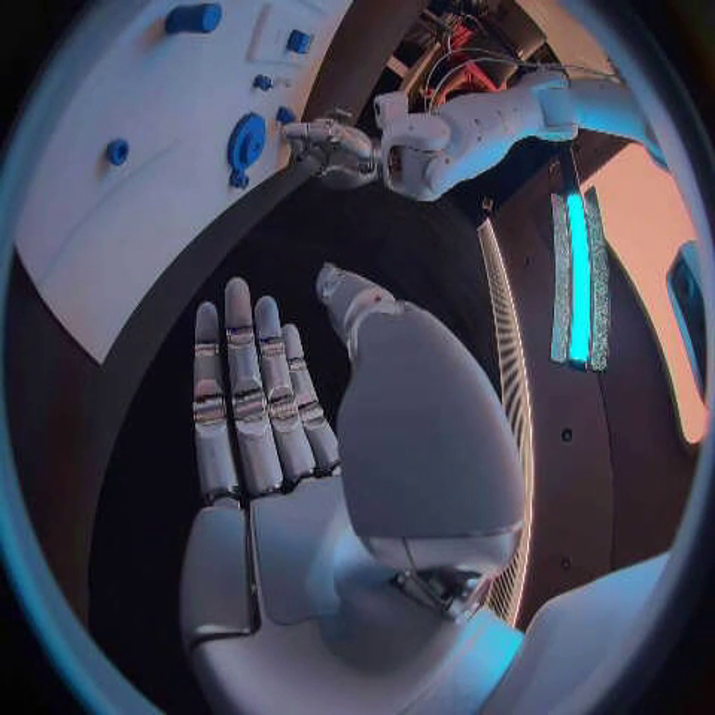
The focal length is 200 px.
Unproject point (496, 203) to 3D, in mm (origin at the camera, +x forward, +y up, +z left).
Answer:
(2162, 1822, -2134)

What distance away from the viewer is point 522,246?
5.331 feet

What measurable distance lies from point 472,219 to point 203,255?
11.383ft

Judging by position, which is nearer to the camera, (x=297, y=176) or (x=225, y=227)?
(x=225, y=227)

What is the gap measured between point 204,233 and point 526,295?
220.8 cm

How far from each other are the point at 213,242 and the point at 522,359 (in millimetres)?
1857

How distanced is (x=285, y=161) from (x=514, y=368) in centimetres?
175.0

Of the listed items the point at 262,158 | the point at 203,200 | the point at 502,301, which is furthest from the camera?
the point at 502,301

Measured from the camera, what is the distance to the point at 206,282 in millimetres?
273

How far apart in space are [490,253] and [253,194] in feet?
8.921

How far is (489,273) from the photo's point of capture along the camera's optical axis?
76.10 inches

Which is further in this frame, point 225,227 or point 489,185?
point 489,185

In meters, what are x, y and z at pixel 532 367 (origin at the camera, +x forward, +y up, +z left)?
(1.156, -0.057, -1.369)

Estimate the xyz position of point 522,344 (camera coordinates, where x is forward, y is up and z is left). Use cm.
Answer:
(129.5, 8.5, -139.5)

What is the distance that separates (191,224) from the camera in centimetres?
16.7

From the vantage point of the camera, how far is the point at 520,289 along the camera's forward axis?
149.8 centimetres

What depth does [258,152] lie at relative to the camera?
183 mm

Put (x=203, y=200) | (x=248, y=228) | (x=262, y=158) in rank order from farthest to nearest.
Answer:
(x=248, y=228), (x=262, y=158), (x=203, y=200)

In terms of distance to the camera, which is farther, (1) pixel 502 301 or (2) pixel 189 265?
(1) pixel 502 301

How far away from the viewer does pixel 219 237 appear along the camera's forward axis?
0.830 ft

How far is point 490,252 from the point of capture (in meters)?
2.047

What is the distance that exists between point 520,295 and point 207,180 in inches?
87.57

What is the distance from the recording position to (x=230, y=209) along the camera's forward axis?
241 mm
